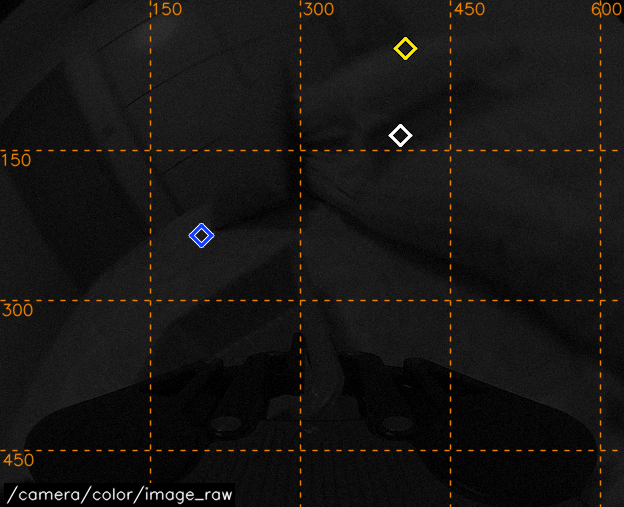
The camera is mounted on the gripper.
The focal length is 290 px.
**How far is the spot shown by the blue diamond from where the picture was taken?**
about 81.4 centimeters

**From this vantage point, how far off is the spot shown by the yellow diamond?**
about 35.7 centimeters

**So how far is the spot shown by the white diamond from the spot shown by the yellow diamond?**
about 17.6 centimeters

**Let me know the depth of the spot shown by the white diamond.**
about 36.3 centimeters

